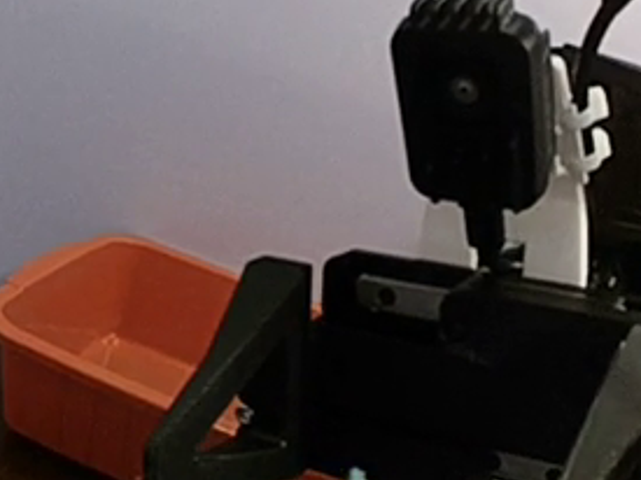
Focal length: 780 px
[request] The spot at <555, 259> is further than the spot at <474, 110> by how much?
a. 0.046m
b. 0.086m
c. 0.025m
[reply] a.
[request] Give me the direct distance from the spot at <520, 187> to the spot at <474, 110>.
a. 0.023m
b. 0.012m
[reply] a.
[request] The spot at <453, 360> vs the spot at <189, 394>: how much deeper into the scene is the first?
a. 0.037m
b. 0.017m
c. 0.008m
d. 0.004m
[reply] a.
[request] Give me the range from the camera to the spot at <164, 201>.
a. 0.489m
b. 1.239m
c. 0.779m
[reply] c.
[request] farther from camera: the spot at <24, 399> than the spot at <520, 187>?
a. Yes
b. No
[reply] a.
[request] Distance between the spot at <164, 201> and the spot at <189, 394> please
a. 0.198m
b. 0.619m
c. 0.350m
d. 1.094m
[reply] b.
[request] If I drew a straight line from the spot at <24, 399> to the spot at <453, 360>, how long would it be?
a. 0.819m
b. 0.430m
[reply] b.
